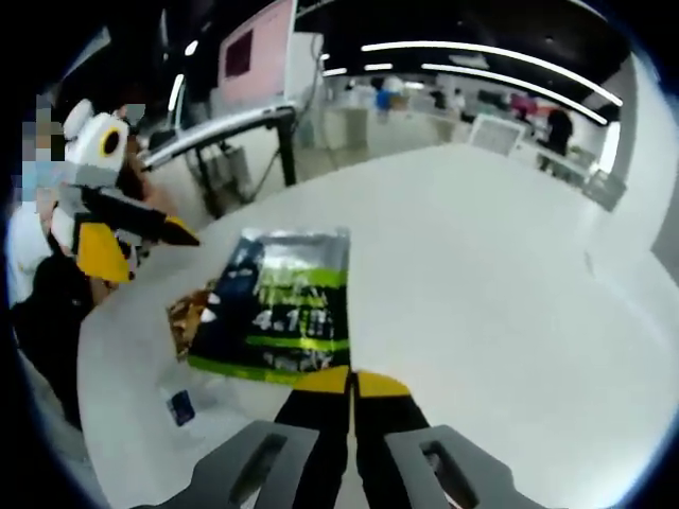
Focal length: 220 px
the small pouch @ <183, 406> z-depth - 4 inches.
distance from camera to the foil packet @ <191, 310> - 6 inches.
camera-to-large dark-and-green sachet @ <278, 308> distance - 6 inches.
